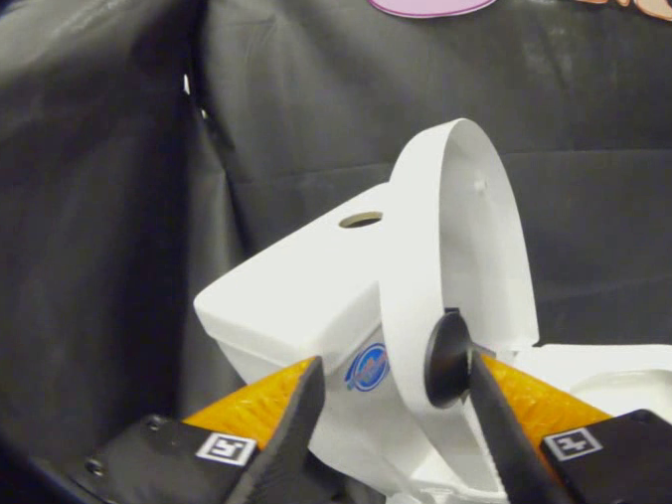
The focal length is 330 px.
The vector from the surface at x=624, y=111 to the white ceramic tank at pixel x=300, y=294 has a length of 697 millimetres.
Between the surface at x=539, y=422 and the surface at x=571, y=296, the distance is 716 millimetres.
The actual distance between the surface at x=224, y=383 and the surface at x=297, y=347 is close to 368 millimetres.
